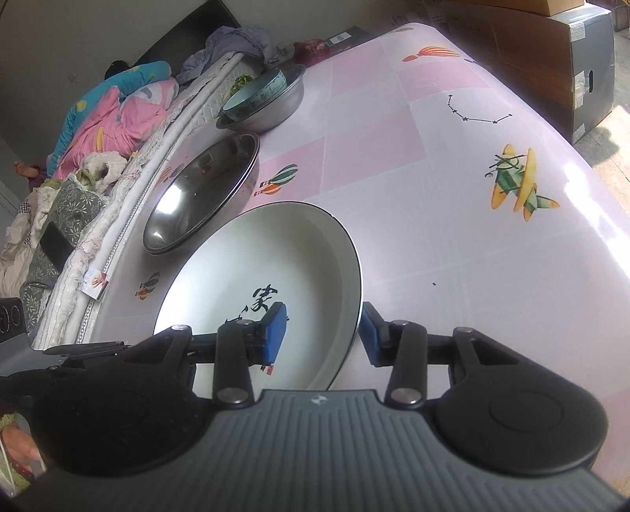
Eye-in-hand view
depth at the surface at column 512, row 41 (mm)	605
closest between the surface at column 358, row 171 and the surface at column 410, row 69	surface at column 358, row 171
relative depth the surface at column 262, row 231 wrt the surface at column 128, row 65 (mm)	-1345
